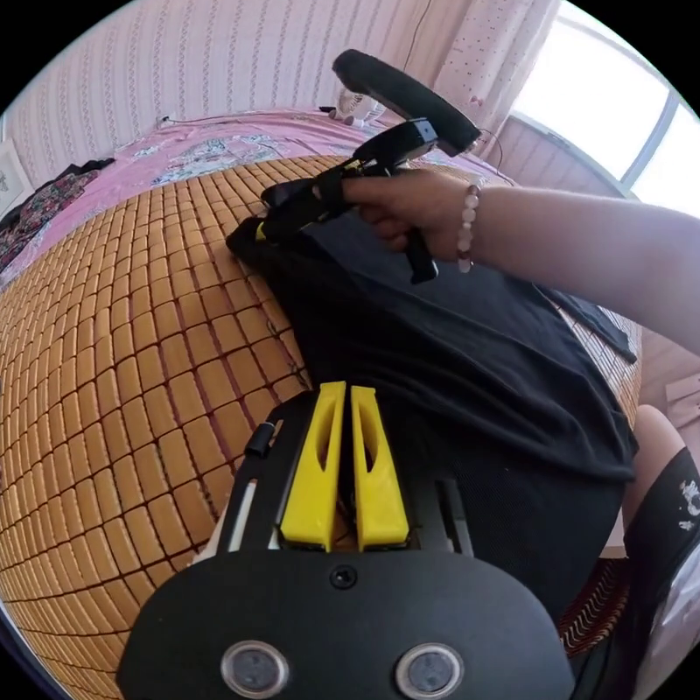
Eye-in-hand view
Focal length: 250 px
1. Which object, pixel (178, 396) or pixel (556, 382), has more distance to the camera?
Pixel (556, 382)
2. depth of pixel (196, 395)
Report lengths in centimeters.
18.6cm
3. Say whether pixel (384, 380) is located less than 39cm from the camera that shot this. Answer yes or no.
Yes
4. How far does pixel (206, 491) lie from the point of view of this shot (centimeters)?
14.6cm
